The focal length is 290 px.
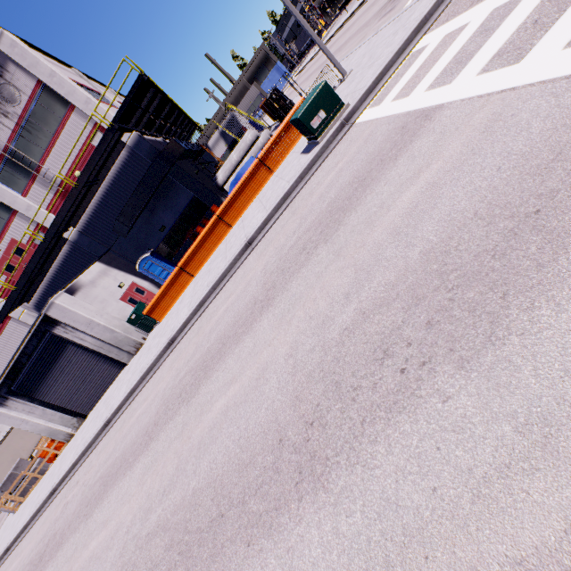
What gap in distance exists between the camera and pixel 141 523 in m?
5.36

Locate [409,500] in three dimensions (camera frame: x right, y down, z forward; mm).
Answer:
(957, 1662, 2211)

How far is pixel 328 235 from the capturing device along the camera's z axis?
232 inches

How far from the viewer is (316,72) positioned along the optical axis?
91.9 ft

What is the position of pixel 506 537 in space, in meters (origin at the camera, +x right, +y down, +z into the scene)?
(1.33, 1.51, 1.71)

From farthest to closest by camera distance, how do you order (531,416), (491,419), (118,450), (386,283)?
1. (118,450)
2. (386,283)
3. (491,419)
4. (531,416)

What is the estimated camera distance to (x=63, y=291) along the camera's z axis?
15195mm

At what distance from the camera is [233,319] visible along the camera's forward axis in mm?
7570

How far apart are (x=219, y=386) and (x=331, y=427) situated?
345 centimetres

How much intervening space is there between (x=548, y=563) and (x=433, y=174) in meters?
4.23

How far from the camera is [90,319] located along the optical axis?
14781 mm

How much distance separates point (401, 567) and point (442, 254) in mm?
2844

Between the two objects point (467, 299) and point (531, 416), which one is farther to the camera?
point (467, 299)

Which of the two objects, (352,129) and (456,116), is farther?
(352,129)

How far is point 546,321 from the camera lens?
84.7 inches

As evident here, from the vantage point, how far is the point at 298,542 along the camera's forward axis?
8.93 ft

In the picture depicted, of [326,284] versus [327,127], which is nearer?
[326,284]

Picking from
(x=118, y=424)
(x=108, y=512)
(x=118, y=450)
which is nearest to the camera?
(x=108, y=512)

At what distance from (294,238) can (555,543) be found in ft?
21.1

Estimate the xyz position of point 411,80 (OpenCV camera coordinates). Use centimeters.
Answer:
(310, -503, 701)

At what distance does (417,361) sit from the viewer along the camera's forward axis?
279 cm

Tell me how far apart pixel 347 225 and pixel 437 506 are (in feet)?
14.4

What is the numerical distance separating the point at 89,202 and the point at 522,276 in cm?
2375
